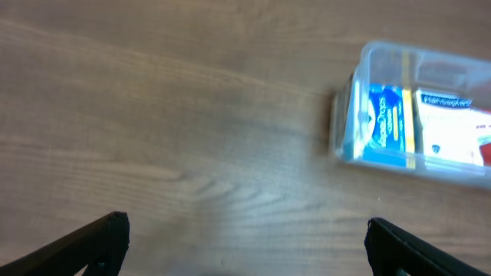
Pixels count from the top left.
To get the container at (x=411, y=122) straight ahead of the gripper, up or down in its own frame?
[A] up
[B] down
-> B
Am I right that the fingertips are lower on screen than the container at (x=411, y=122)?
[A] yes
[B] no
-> A
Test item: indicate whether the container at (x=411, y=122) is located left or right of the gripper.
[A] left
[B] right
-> B
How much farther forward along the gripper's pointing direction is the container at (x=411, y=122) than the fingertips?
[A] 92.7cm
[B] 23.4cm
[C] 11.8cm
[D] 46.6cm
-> B
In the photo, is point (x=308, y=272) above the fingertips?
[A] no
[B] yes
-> A
